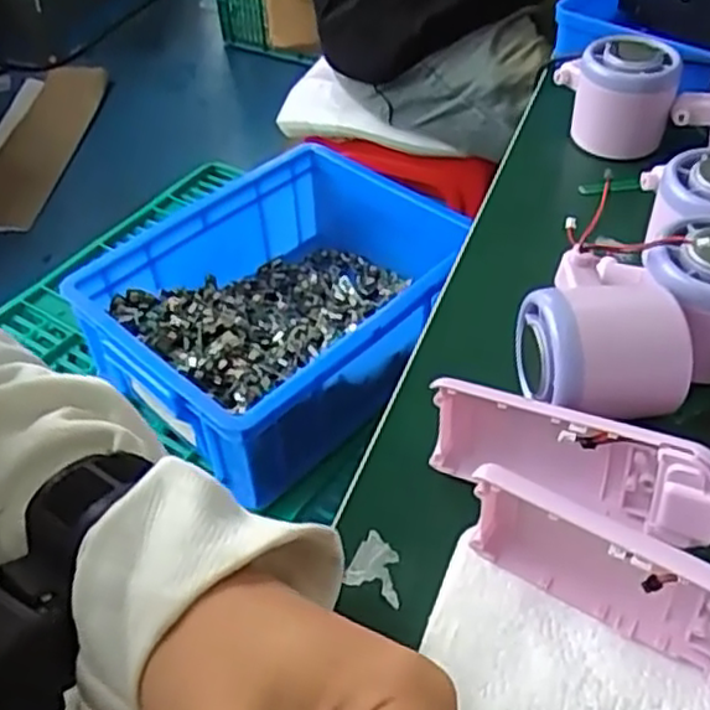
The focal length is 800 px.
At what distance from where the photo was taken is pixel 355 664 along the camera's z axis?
208 mm

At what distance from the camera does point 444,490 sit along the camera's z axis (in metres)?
0.32

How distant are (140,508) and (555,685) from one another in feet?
0.46

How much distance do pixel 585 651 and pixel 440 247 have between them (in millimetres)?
609

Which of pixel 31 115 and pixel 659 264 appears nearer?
pixel 659 264

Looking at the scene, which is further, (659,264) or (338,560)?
(659,264)

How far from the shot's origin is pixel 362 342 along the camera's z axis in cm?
70.0

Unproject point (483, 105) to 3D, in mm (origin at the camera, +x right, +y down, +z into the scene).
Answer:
(145, -281, 887)

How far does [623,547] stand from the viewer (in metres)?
0.24

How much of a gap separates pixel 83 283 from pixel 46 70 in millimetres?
1454

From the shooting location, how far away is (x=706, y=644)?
24.8cm

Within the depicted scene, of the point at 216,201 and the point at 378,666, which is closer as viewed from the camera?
the point at 378,666

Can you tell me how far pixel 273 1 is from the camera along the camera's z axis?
1.24 m

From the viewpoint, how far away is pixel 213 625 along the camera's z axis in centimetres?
21.6

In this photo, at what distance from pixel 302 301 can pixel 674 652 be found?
626 mm

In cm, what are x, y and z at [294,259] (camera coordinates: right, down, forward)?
(-7.0, -11.0, 91.6)

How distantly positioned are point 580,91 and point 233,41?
1752 millimetres

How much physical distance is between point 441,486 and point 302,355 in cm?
40.5

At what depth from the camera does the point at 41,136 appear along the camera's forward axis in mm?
1810

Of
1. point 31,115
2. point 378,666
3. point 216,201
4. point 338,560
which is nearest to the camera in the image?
point 378,666

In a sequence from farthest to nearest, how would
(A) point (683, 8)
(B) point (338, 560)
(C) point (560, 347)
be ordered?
(A) point (683, 8) → (C) point (560, 347) → (B) point (338, 560)

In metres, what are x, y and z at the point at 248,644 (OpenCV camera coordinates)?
(-0.028, 0.076, 0.211)

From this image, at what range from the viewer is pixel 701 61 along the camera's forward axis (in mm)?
469
